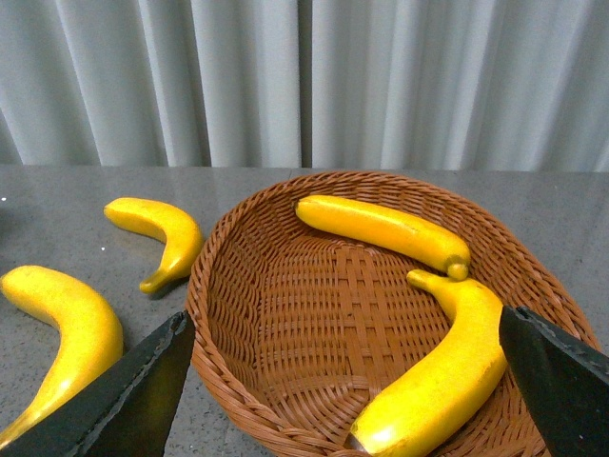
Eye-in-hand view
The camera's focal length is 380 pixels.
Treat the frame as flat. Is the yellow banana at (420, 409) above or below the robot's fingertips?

below

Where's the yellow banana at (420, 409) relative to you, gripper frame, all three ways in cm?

5.1 to the right, 10.6 down and 4.7 forward

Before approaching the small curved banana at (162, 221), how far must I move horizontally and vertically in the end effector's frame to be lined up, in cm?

16.0 to the left and 12.0 down

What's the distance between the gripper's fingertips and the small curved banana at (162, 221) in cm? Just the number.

34.2

